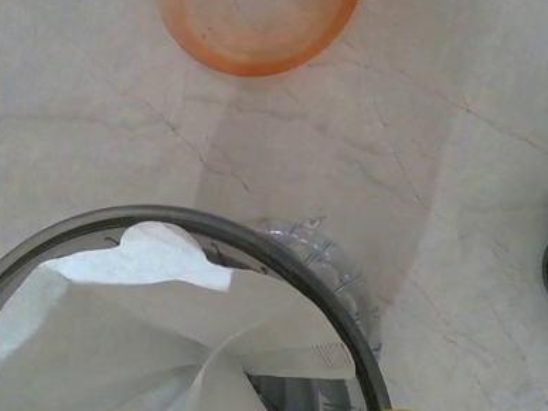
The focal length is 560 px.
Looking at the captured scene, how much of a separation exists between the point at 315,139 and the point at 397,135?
0.040 m

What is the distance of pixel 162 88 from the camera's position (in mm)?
297

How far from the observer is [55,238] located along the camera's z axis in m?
0.119

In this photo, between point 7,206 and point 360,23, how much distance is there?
0.705 feet

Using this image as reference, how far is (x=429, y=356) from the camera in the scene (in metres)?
0.272

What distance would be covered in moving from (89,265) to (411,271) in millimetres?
194

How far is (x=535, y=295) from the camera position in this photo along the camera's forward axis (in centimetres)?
26.7

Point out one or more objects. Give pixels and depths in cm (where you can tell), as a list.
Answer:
- clear dripper [356, 330]
- coffee filter [113, 316]: 11.3 cm

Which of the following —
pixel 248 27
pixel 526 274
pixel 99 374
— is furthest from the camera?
pixel 248 27

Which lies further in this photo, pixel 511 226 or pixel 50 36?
pixel 50 36

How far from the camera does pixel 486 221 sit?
0.271 metres

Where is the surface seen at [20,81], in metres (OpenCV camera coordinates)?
(-0.143, -0.070, 0.309)

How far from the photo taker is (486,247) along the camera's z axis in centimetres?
27.1

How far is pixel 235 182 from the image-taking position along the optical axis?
0.949 feet

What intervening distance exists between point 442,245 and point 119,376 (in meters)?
0.198

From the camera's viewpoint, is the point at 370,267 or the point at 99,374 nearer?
the point at 99,374

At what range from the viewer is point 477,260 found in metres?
0.271

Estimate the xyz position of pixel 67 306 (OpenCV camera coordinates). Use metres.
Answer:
(-0.043, 0.021, 0.114)
